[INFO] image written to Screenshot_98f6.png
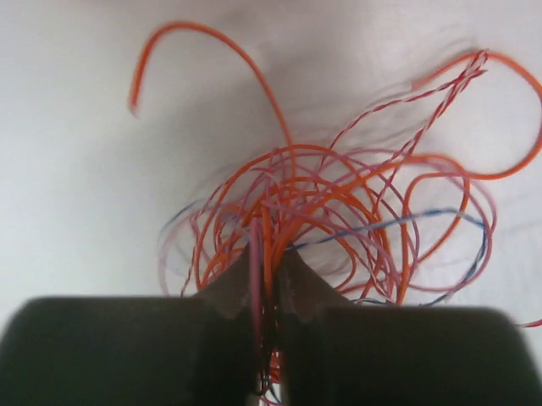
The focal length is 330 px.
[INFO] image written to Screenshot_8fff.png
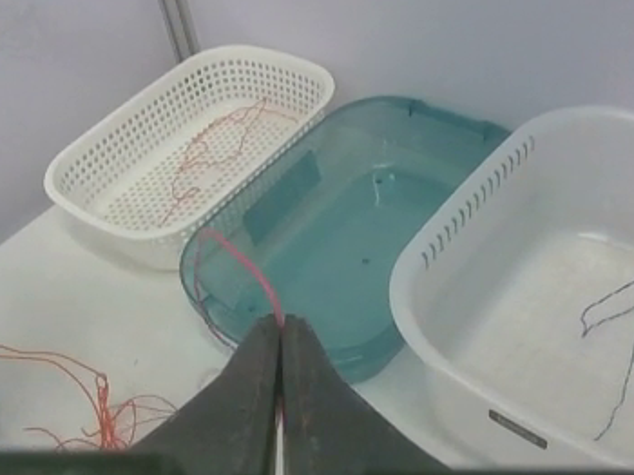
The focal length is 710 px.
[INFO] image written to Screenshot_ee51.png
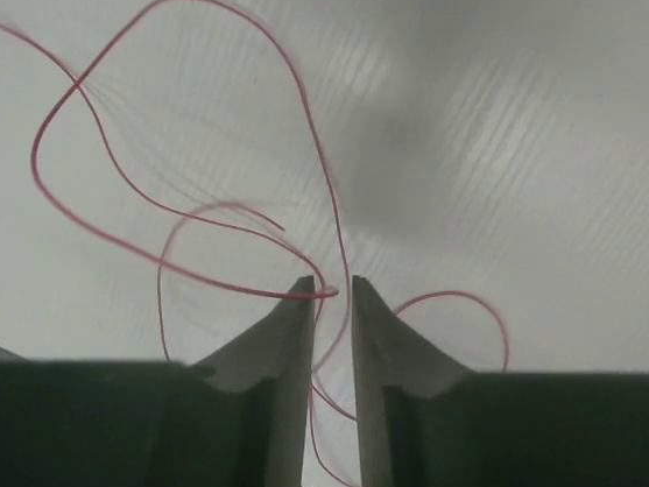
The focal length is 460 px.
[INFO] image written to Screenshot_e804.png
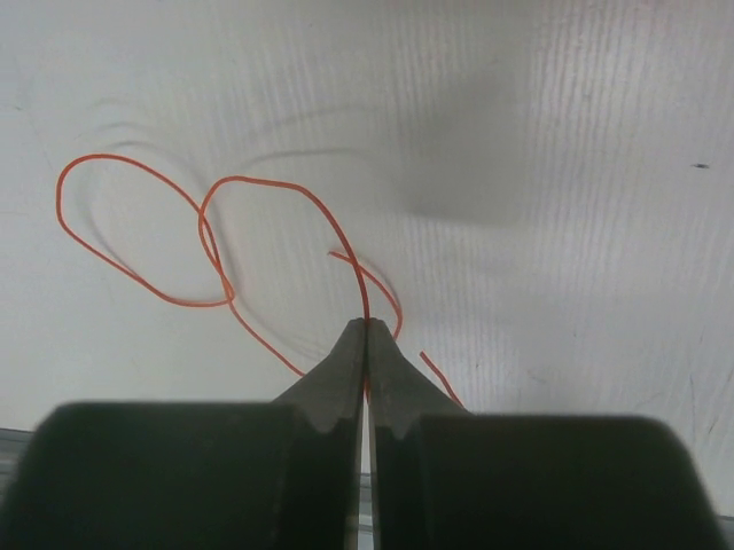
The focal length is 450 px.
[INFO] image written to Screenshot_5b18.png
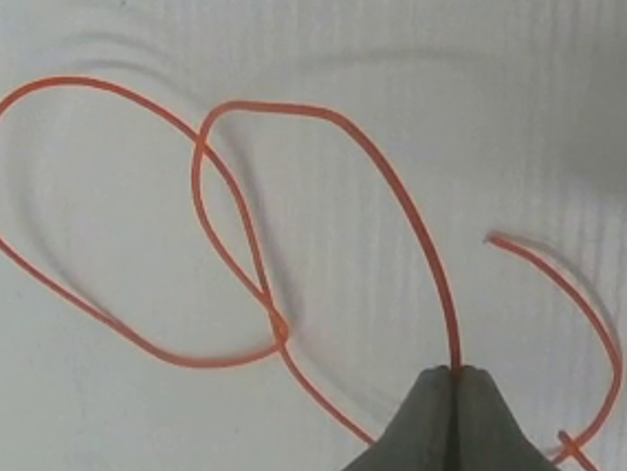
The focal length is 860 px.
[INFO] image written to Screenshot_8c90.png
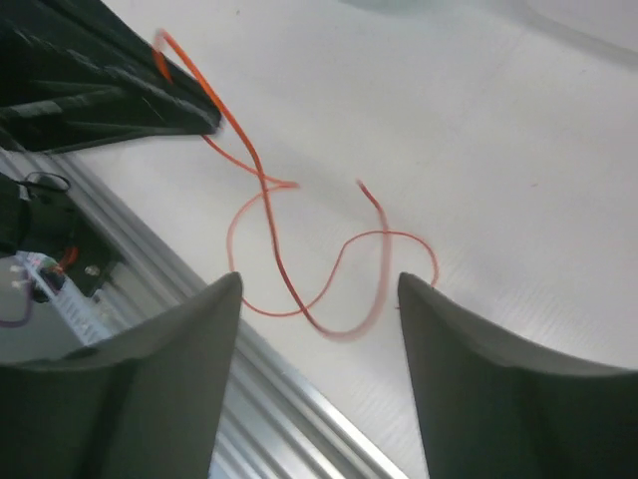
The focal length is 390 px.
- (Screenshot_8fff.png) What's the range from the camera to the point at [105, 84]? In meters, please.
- The point at [105, 84] is at a depth of 0.994 meters.
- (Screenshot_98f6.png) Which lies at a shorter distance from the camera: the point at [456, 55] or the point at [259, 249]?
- Looking at the point at [456, 55] and the point at [259, 249], the camera sits closer to the point at [259, 249].
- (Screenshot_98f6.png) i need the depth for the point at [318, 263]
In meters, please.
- The point at [318, 263] appears at a camera distance of 0.184 meters.
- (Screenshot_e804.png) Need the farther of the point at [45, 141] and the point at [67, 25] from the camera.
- In terms of distance to the camera, between the point at [45, 141] and the point at [67, 25] the larger belongs to the point at [45, 141].
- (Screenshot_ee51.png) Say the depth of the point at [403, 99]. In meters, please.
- The depth of the point at [403, 99] is 0.169 meters.
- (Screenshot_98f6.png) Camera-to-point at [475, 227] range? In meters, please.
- The point at [475, 227] sits 0.177 meters from the camera.
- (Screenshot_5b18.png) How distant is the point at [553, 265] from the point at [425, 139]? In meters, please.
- A string stretched from the point at [425, 139] to the point at [553, 265] would measure 0.043 meters.
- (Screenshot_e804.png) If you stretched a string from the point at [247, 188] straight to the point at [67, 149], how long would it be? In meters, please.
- The distance separating the point at [247, 188] and the point at [67, 149] is roughly 0.095 meters.
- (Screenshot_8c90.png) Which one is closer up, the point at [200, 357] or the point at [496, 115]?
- Of the point at [200, 357] and the point at [496, 115], the camera is closer to the point at [200, 357].
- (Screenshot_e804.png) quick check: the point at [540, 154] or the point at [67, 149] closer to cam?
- Between the point at [67, 149] and the point at [540, 154], the nearer to the camera turns out to be the point at [540, 154].
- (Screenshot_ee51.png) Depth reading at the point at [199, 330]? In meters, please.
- The distance from the camera to the point at [199, 330] is 0.226 meters.
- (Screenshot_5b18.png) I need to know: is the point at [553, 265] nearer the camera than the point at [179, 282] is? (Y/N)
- Y
